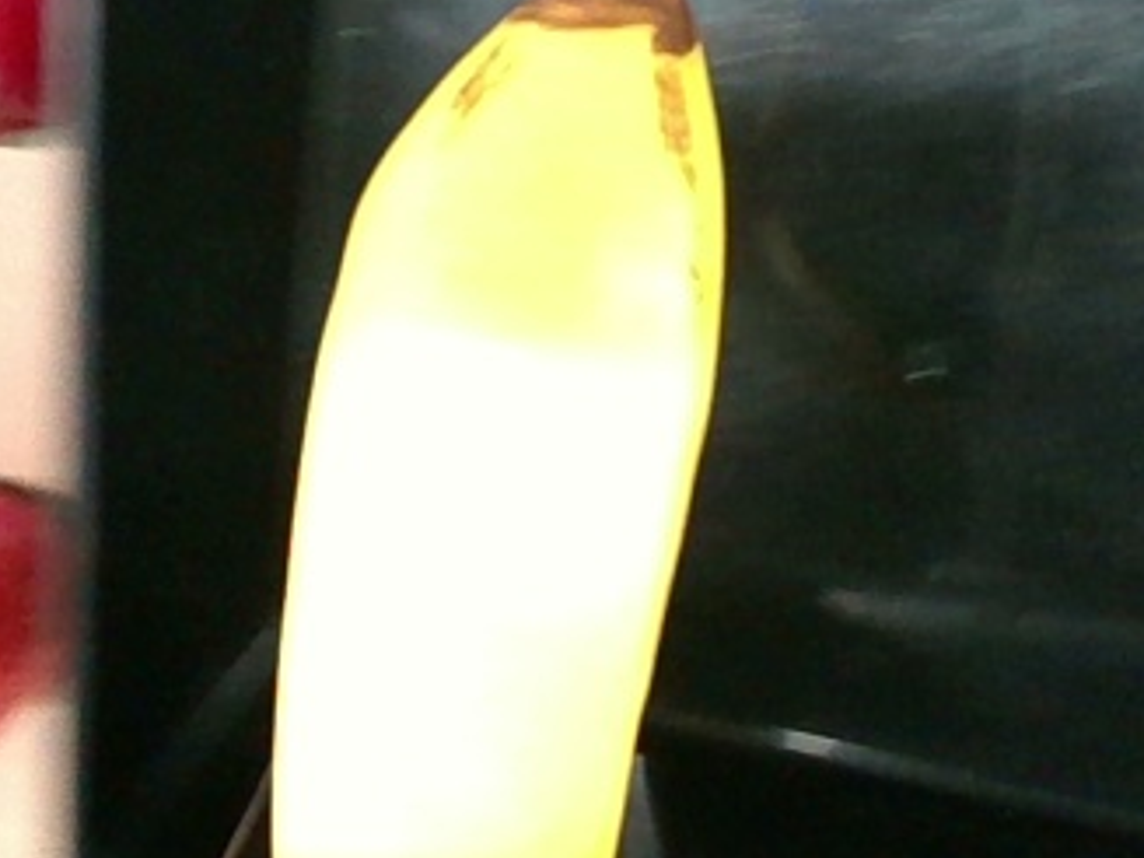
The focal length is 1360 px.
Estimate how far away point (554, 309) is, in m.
0.104
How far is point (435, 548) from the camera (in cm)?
10.8
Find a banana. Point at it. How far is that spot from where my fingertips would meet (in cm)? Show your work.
Where the fingertips would meet: pixel (464, 832), depth ~ 16.4 cm
Banana: pixel (488, 555), depth ~ 10.7 cm
Ahead = object depth - fingertip depth = 10.7 - 16.4 = -5.7 cm
Right of the fingertips ~ 0.5 cm
Down from the fingertips ~ -4.4 cm
Straight-line distance = sqrt(ahead**2 + right**2 + down**2) = sqrt((-5.7)**2 + 0.5**2 + (-4.4)**2) = 7.2 cm
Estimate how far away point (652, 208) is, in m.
0.107
